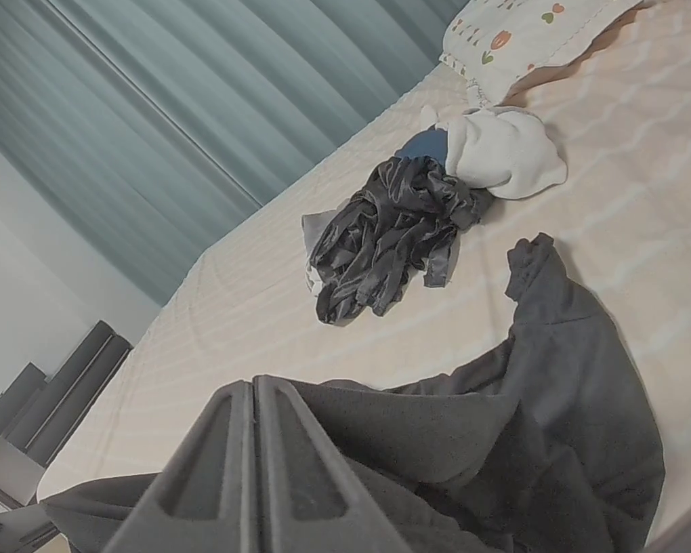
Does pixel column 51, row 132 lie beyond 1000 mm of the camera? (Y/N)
Y
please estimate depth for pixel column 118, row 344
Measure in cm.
roughly 254.0 cm
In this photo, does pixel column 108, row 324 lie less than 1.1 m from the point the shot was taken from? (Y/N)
N
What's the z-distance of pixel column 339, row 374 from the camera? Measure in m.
roughly 0.492 m
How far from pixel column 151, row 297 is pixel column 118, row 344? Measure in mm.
roughly 537 mm
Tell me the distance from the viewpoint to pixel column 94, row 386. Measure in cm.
roughly 227.9 cm
